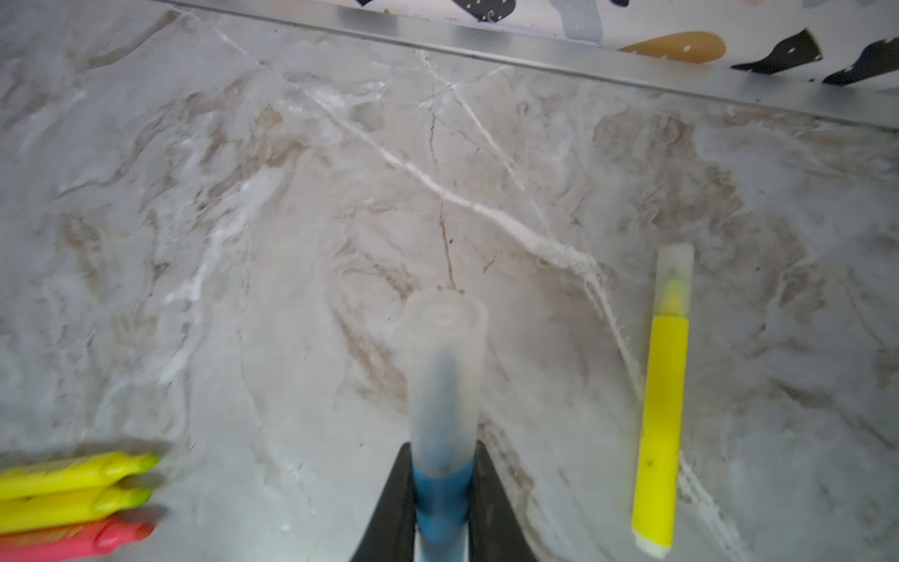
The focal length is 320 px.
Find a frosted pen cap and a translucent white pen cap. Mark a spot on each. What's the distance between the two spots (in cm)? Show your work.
Frosted pen cap: at (675, 254), depth ≈ 16.1 cm
Translucent white pen cap: at (451, 436), depth ≈ 6.9 cm
Gap in the image plane ≈ 12.5 cm
Depth gap = 16.1 - 6.9 = 9.2 cm
Distance = sqrt(gap in the image plane^2 + depth gap^2) = sqrt(12.5^2 + 9.2^2) = 15.5 cm
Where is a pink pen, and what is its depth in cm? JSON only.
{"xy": [85, 539], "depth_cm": 16.2}
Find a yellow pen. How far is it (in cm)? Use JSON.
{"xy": [666, 366], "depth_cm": 14.9}
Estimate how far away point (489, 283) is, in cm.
18.0
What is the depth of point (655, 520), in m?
0.137
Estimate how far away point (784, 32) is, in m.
0.185
